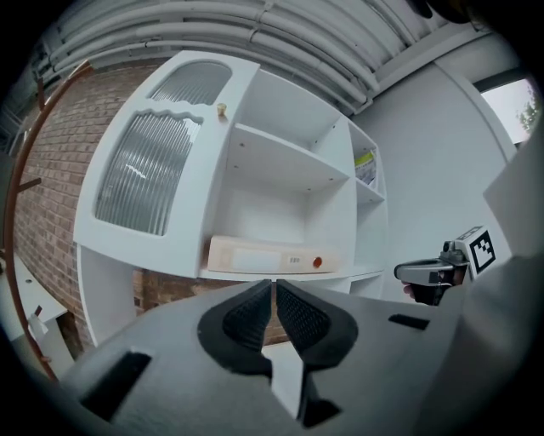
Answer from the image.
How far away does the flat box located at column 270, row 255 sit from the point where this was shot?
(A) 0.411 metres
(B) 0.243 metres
B
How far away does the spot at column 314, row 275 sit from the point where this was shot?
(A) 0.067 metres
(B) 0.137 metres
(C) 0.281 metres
C
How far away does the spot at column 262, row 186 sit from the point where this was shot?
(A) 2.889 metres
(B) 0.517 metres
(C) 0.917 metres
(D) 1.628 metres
B
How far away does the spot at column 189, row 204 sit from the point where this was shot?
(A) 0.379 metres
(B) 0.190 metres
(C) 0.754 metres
B
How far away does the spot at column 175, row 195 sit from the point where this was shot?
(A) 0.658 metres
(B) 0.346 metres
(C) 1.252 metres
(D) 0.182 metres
D
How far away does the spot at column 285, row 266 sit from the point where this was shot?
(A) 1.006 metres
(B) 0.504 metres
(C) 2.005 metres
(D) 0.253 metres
D
